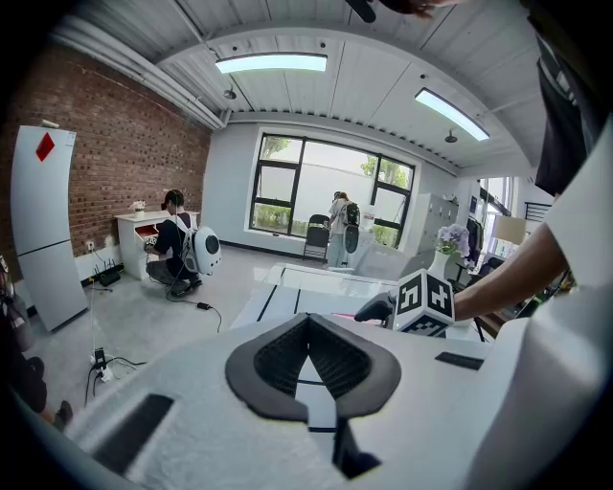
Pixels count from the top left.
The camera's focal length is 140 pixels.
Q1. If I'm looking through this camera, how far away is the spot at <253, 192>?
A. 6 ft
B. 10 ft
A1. B

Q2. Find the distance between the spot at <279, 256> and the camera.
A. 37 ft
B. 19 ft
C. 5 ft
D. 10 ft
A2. D

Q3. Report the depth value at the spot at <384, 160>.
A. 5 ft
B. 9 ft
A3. B

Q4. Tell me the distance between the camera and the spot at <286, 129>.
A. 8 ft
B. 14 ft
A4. A

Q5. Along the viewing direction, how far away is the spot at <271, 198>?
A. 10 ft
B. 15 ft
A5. A

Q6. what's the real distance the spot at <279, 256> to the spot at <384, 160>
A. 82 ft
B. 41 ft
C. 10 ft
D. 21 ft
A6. C

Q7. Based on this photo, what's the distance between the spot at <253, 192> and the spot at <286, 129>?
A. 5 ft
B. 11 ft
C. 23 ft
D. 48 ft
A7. A

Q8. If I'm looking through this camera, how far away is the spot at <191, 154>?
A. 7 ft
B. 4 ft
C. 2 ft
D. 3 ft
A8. A

